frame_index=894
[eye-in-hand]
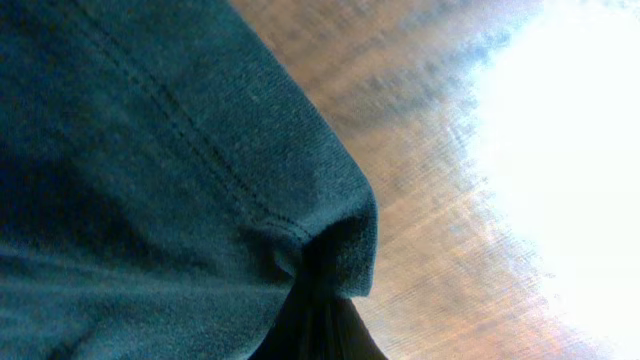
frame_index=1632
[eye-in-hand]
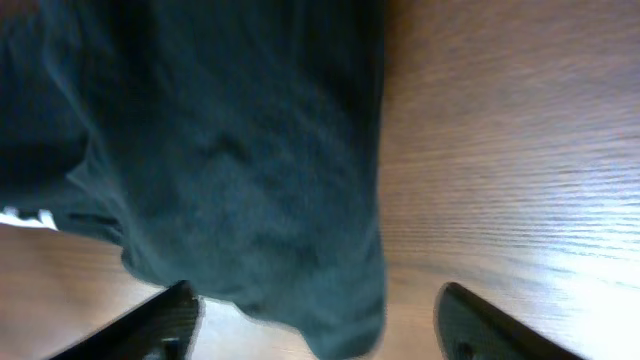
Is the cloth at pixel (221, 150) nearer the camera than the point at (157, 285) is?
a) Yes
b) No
a)
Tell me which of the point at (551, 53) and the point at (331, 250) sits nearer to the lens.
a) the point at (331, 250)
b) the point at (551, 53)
b)
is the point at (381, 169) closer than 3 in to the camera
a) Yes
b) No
b)
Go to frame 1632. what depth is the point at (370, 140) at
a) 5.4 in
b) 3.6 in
a)
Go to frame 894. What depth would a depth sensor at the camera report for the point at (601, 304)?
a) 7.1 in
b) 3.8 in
b)
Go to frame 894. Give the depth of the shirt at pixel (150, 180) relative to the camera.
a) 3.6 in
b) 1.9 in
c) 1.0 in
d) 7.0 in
a)
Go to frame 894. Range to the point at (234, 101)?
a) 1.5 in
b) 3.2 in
b)
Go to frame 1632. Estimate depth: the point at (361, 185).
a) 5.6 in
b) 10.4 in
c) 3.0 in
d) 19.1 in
a)
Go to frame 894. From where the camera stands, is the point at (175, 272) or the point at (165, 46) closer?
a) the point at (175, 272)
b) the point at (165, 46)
b)
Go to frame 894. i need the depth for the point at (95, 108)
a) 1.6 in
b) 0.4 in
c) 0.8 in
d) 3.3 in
d)
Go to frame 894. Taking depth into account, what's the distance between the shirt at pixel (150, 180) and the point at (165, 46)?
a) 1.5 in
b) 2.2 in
a)
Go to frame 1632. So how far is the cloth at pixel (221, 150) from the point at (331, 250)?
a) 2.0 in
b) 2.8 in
b)
